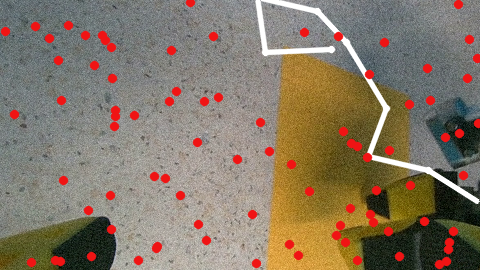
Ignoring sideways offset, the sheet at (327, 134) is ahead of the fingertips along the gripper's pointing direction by 179mm.
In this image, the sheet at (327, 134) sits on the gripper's right.
